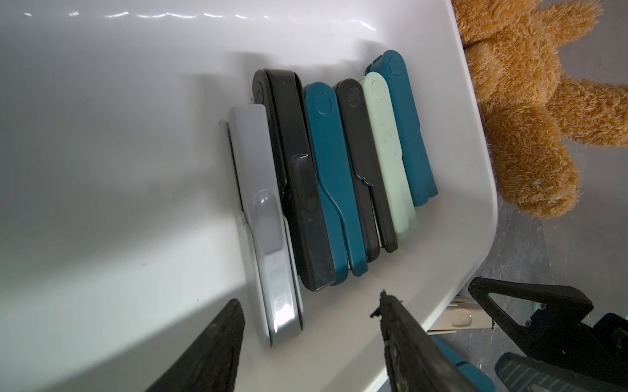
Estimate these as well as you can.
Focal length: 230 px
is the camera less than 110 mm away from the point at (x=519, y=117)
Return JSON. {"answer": false}
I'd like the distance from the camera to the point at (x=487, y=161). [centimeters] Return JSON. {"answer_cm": 19.6}
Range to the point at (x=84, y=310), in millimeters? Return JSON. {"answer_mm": 116}
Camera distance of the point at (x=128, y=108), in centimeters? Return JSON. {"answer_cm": 12.4}
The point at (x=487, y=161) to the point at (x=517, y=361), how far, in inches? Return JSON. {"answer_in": 5.4}
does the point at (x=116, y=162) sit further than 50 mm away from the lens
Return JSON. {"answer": true}
